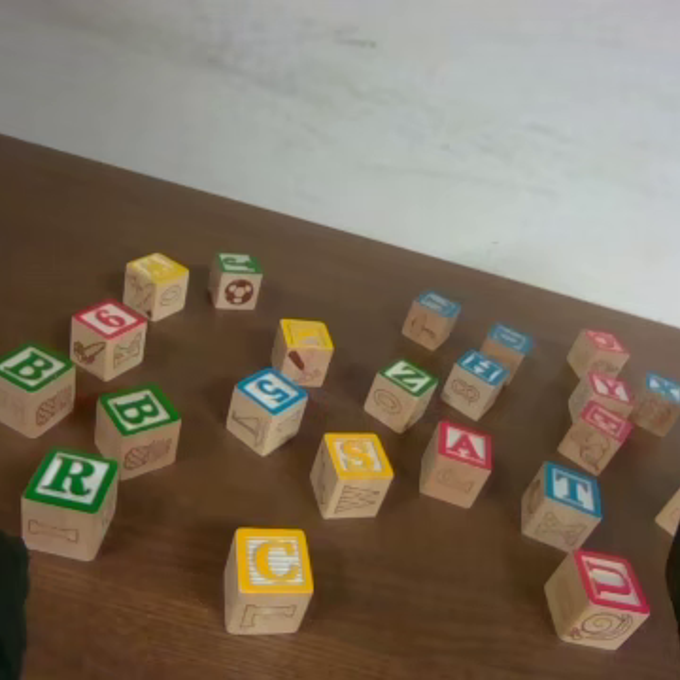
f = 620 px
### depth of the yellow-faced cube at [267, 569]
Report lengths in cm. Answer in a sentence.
The camera sees the yellow-faced cube at [267, 569] at a depth of 24.0 centimeters.

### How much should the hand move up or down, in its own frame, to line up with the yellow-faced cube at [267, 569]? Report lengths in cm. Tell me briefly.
You'd move 11.4 centimeters down.

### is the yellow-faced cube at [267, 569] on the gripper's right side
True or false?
false

